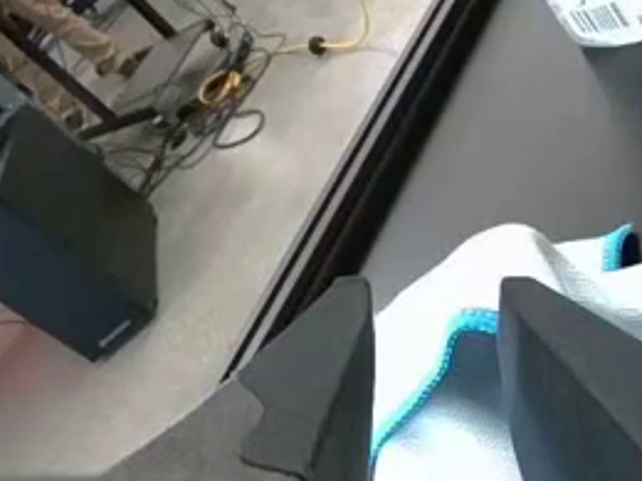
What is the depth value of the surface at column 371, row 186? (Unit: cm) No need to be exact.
40
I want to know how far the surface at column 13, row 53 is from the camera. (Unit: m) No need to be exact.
3.41
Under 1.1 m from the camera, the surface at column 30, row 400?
no
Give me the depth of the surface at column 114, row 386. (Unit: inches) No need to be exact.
91
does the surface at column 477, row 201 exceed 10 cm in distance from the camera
yes
